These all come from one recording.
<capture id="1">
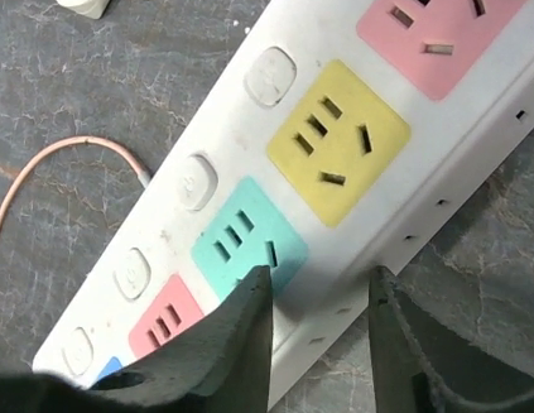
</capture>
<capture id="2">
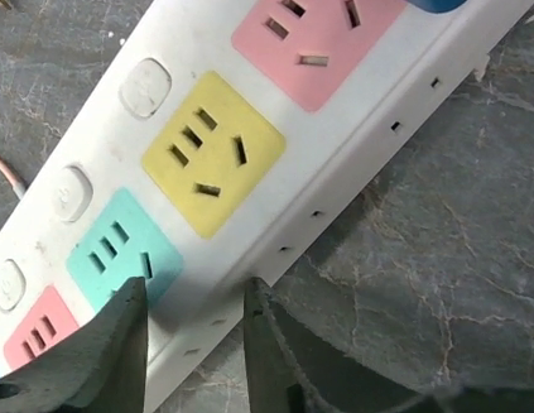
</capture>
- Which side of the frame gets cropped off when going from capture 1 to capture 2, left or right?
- Left.
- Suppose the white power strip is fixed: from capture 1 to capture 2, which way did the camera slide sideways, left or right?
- Right.
